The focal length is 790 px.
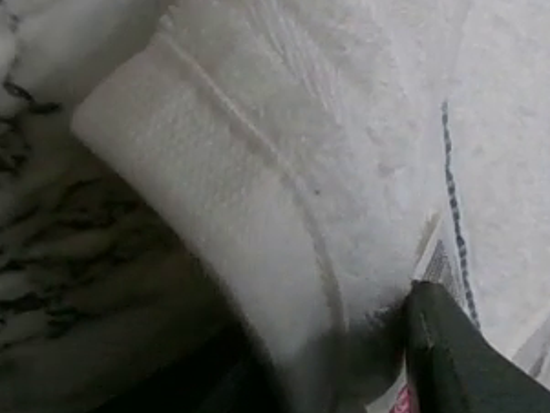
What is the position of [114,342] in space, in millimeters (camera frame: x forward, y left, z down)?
(128, 24, 21)

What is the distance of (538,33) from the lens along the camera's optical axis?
0.175 meters

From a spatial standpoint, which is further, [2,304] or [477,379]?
[2,304]

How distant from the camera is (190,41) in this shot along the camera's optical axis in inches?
4.29

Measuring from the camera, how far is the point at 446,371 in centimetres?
9.6

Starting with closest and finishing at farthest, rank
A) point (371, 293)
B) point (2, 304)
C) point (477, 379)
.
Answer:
point (477, 379) < point (2, 304) < point (371, 293)

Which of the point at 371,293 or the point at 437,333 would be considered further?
the point at 371,293

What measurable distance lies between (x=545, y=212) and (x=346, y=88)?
99 millimetres

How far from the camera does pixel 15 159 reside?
0.107 meters

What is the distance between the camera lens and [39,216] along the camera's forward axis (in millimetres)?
113

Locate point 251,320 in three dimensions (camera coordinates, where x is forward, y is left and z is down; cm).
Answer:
(11.4, 0.3, 1.6)

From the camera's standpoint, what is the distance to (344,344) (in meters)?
0.134

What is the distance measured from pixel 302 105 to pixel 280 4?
0.048 ft

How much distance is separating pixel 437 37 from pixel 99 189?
0.063 meters

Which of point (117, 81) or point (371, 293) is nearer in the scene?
point (117, 81)

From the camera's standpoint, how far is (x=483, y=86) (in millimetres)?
167

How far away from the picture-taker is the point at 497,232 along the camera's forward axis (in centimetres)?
18.8

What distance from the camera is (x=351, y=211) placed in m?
0.126

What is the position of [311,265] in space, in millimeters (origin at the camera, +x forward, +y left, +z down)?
(124, -6, 9)

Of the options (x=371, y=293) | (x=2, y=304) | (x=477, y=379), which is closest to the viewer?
(x=477, y=379)

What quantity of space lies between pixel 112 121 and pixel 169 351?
47mm

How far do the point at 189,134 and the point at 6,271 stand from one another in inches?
1.20

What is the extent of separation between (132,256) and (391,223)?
42mm
